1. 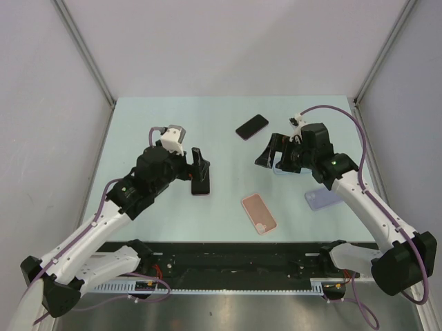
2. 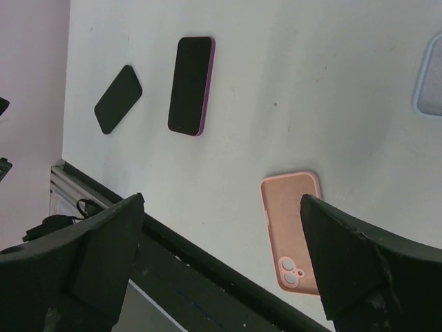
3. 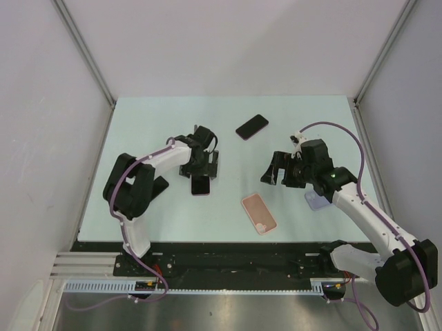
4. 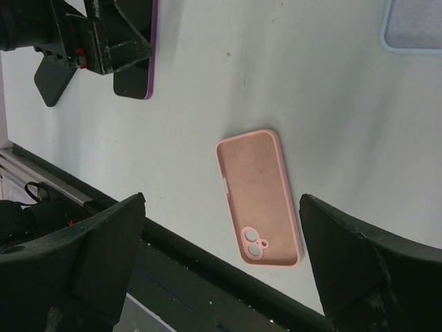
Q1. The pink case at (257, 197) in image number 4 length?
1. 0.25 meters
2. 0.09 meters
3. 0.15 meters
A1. 3

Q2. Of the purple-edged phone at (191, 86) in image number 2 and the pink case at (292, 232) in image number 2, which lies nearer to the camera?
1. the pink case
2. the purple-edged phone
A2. 1

